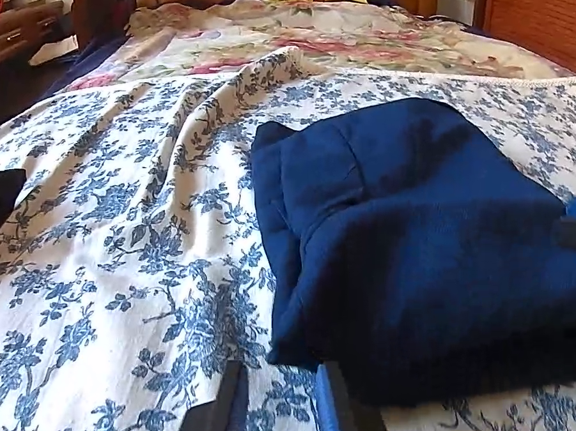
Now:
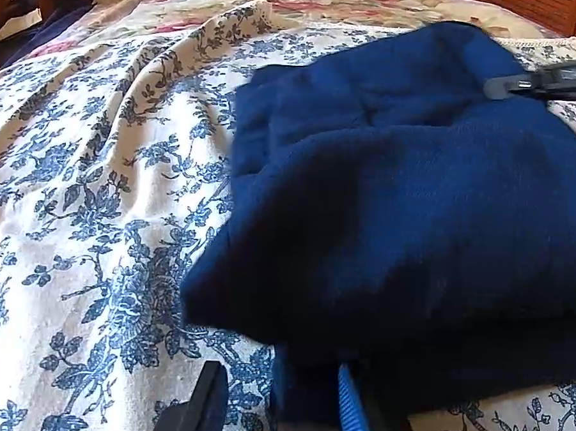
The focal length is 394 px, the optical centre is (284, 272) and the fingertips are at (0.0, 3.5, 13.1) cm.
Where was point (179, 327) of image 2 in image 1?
[243, 346]
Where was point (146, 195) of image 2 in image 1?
[205, 238]
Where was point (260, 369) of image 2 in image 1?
[306, 377]
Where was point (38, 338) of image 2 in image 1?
[127, 352]
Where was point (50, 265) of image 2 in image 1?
[127, 294]
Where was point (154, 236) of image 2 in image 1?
[217, 274]
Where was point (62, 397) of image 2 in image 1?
[153, 397]
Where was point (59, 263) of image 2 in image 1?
[135, 292]
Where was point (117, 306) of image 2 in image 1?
[194, 329]
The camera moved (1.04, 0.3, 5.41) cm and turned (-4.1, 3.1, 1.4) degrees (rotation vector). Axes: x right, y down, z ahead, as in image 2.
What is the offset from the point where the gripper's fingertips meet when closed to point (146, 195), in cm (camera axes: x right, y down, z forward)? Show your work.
In image 1: (205, 238)
Lens distortion: too large to triangulate
Depth ≈ 23.8 cm
Right of the camera ≈ -8.8 cm
Down from the camera ≈ -5.0 cm
Offset = (right, down, depth) − fingertips = (-8.8, -5.0, 23.8) − (0.0, 3.5, 13.1) = (-8.8, -8.5, 10.7) cm
Between the fingers? no
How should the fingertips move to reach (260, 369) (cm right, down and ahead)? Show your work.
In image 1: (306, 377)
Lens distortion: small
Without the rotation = (306, 377) rotated by (4.1, -3.1, -1.4) degrees = (287, 347)
Shift in x = 287 − 260 = 27 px
Pixels from centre = 287 − 284 = 3 px
Depth = (focal length × move right − pixels from centre × move ahead) / shift = (394 × 1.04 − 3 × 5.41) / 27 = (409.76 − 16.23) / 27 = 393.53 / 27 = 14.6 cm
Right of the camera = (x − centre x) × depth / focal length = (260 − 284) × 14.6 / 394 = -0.9 cm
Down from the camera = (y − centre y) × depth / focal length = (369 − 272) × 14.6 / 394 = 3.6 cm
Offset = (right, down, depth) − fingertips = (-0.9, 3.6, 14.6) − (0.0, 3.5, 13.1) = (-0.9, 0.1, 1.5) cm
Between the fingers? maybe
